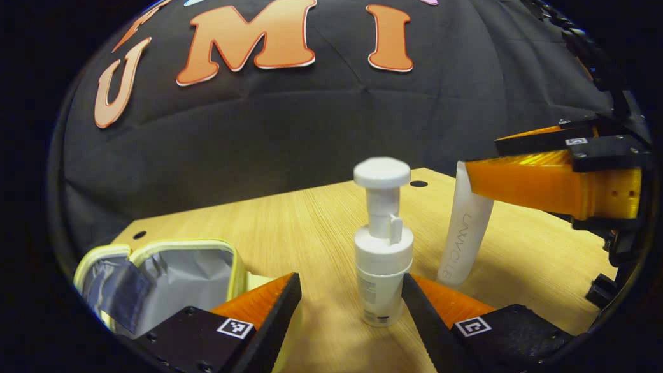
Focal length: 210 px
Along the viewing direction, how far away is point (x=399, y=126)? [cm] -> 61.9
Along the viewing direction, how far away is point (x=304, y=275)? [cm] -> 28.7
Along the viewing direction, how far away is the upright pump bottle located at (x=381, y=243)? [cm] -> 12.3
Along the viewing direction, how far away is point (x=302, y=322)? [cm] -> 19.8
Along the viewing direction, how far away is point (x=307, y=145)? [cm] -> 58.2
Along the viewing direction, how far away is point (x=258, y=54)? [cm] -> 41.0
